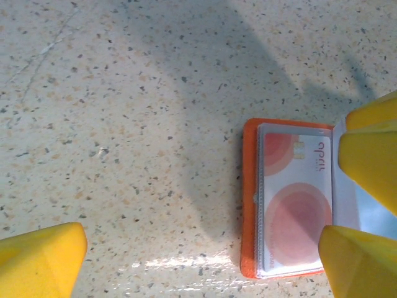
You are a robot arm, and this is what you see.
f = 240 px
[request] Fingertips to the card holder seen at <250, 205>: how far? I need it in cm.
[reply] 7.0
